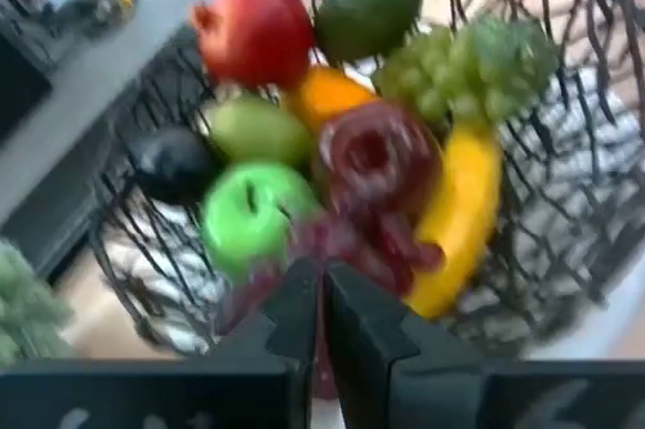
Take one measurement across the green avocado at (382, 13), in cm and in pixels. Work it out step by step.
Real span ≈ 6.7 cm
Edge pixels: (317, 13), (418, 13)
Apparent span = 418 − 317 = 101 px
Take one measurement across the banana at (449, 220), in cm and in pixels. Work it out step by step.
Real span ≈ 3.8 cm
Edge pixels: (426, 212), (489, 235)
Apparent span = √((489 − 426)² + (235 − 212)²) = 67 px
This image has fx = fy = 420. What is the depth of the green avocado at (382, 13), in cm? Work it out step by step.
Distance from the camera = focal length × real span ÷ apparent span = 420 × 6.7 ÷ 101 = 27.9 cm
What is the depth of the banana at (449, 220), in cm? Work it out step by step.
Distance from the camera = focal length × real span ÷ apparent span = 420 × 3.8 ÷ 67 = 23.8 cm
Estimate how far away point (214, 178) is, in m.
0.274
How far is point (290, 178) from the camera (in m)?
0.248
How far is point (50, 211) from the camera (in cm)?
176.0
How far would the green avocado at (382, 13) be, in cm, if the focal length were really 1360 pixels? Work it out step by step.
Distance from the camera = focal length × real span ÷ apparent span = 1360 × 6.7 ÷ 101 = 90.2 cm
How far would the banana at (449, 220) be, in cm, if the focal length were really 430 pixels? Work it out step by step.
Distance from the camera = focal length × real span ÷ apparent span = 430 × 3.8 ÷ 67 = 24.4 cm
